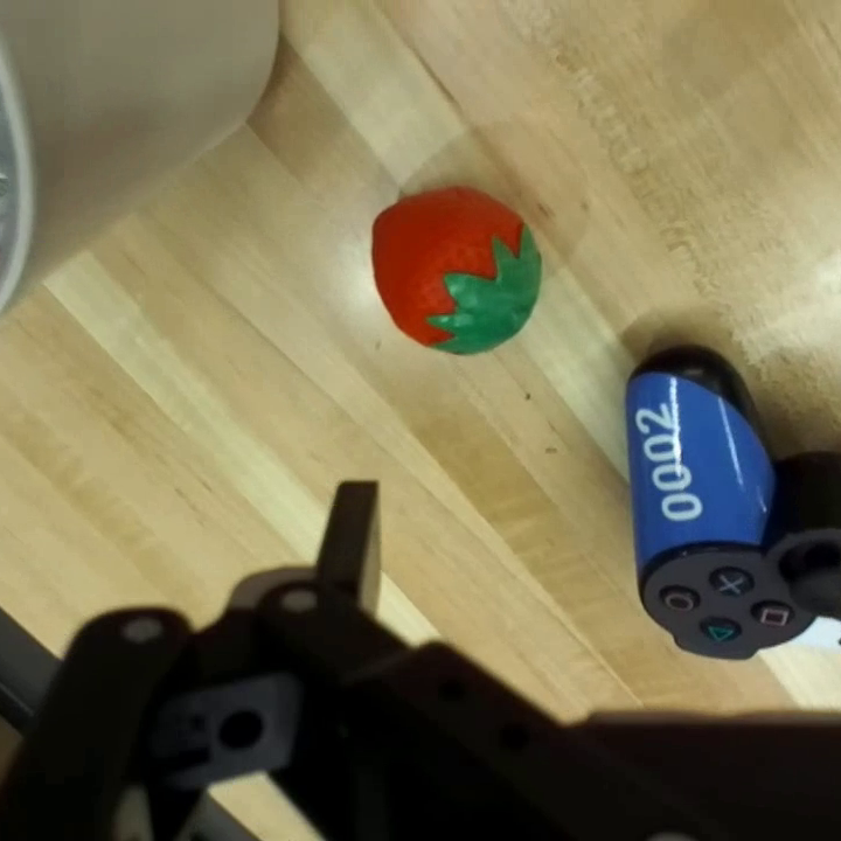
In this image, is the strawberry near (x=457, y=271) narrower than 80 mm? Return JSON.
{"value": true}
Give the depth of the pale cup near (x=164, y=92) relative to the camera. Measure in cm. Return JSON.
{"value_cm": 17.4}
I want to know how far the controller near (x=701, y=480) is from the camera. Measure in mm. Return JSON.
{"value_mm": 229}
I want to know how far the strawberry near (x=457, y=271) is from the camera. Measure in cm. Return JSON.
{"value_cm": 21.3}
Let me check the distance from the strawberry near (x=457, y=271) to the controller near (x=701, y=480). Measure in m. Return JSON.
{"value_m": 0.086}
